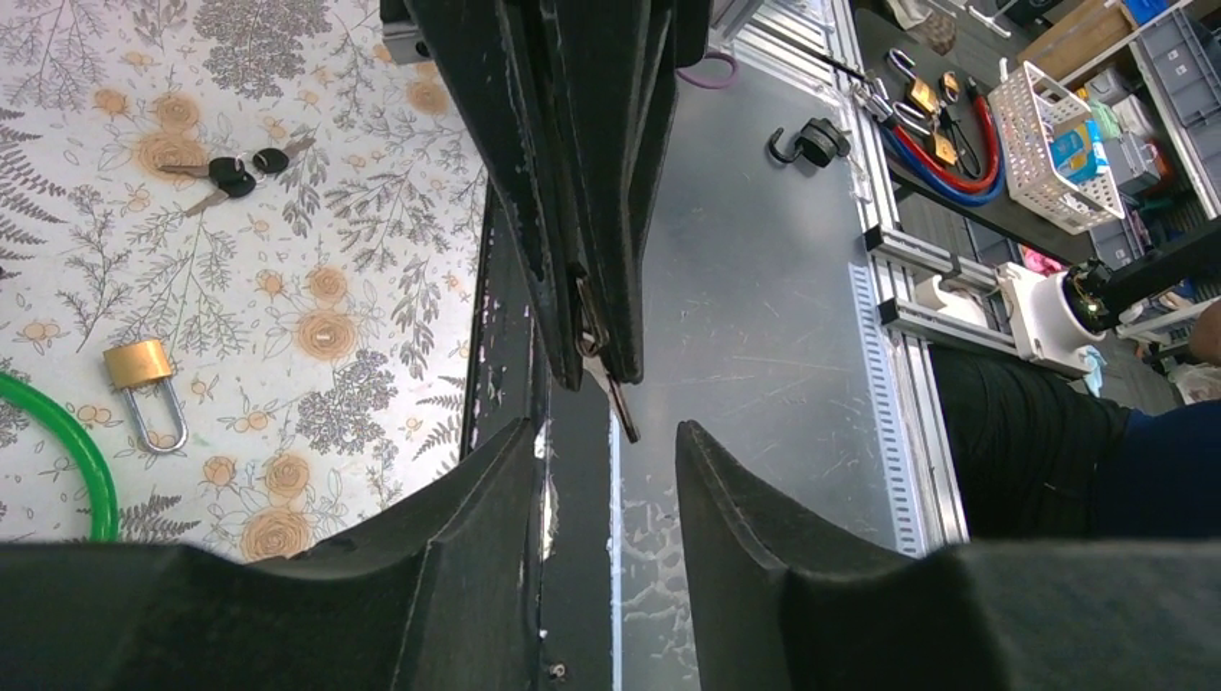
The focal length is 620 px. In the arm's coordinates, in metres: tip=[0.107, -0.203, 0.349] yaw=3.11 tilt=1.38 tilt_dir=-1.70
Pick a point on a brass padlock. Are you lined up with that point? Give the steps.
Brass padlock: pixel (137, 363)
Where the gripper would land if lowered straight down: (387, 586)
Offset right in the picture ~ -0.176 m
Offset up in the picture ~ 0.119 m
Picture right, in the arm's axes = (cos(yaw), sin(yaw)) = (cos(3.11), sin(3.11)) = (-1.000, 0.032)
Picture up, in the arm's axes = (-sin(yaw), cos(yaw)) = (-0.032, -1.000)
Move = offset right * picture right + offset up * picture up = -0.176 * (-1.000, 0.032) + 0.119 * (-0.032, -1.000) = (0.172, -0.125) m
Goal = tip + move = (0.107, -0.203) + (0.172, -0.125) = (0.279, -0.328) m
Distance to move = sqrt(0.172**2 + (-0.125)**2) = 0.213 m
Lined up (within 0.02 m)? 0.213 >= 0.02, so no
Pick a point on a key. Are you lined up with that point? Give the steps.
Key: pixel (231, 190)
Where the gripper would land if lowered straight down: (387, 586)
Offset right in the picture ~ -0.162 m
Offset up in the picture ~ 0.267 m
Picture right, in the arm's axes = (cos(yaw), sin(yaw)) = (cos(3.11), sin(3.11)) = (-1.000, 0.032)
Picture up, in the arm's axes = (-sin(yaw), cos(yaw)) = (-0.032, -1.000)
Move = offset right * picture right + offset up * picture up = -0.162 * (-1.000, 0.032) + 0.267 * (-0.032, -1.000) = (0.153, -0.272) m
Goal = tip + move = (0.107, -0.203) + (0.153, -0.272) = (0.260, -0.475) m
Distance to move = sqrt(0.153**2 + (-0.272)**2) = 0.312 m
Lined up (within 0.02 m)? 0.312 >= 0.02, so no
